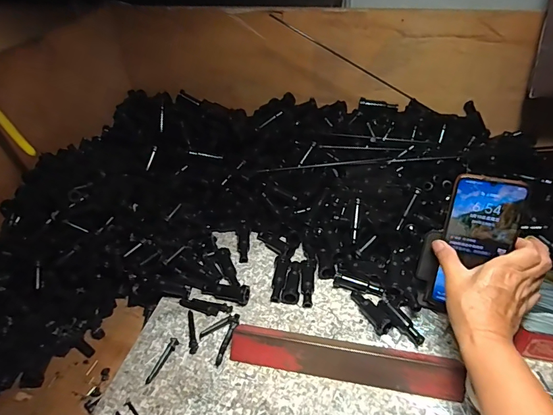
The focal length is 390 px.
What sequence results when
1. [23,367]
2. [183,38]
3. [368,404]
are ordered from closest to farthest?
[368,404]
[23,367]
[183,38]

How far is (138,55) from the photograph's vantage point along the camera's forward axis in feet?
2.585

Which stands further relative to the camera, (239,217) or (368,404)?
(239,217)

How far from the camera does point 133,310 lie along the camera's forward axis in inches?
22.67

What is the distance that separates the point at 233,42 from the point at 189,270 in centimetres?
40.5

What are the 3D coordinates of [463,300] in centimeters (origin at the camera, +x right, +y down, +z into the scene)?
(19.1, 9.5, 40.0)

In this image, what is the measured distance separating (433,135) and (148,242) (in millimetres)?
485

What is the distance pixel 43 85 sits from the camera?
0.662 m

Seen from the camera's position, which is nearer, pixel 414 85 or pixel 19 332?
pixel 19 332

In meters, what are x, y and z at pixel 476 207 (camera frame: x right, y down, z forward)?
(0.230, 0.000, 0.449)

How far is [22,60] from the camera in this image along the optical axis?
1.971 ft

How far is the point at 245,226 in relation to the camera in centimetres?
62.3

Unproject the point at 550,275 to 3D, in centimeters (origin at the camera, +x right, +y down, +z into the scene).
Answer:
(35.0, 8.7, 50.0)

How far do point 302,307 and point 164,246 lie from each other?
8.70 inches

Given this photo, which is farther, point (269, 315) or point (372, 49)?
point (372, 49)

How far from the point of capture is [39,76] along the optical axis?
64.7 centimetres

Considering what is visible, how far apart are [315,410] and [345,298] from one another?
0.154 m

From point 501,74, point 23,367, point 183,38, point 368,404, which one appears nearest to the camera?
point 368,404

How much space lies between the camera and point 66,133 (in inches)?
29.79

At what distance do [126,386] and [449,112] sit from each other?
0.627 metres

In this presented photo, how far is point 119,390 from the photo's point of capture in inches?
17.74

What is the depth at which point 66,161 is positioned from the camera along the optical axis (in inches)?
24.39

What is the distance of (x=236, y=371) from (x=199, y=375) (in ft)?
0.142
